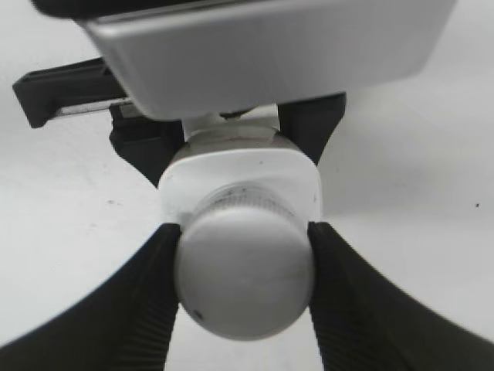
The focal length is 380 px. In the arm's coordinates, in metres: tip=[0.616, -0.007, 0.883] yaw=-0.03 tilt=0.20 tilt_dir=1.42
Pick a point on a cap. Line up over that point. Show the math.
Cap: pixel (245, 280)
Going straight down, the gripper lands at: (245, 250)
Error right in the picture: about -0.001 m
Error up in the picture: about 0.003 m
Picture right, in the arm's axes = (cos(yaw), sin(yaw)) = (cos(-0.03), sin(-0.03)) = (1.000, -0.030)
Picture up, in the arm's axes = (-sin(yaw), cos(yaw)) = (0.030, 1.000)
Move = error right * picture right + error up * picture up = -0.001 * (1.000, -0.030) + 0.003 * (0.030, 1.000) = (-0.001, 0.003) m
New position = tip + move = (0.616, -0.007) + (-0.001, 0.003) = (0.615, -0.004) m
Distance to move = sqrt((-0.001)^2 + 0.003^2) = 0.003 m
Lined up already (within 0.02 m)? 0.003 < 0.02, so yes
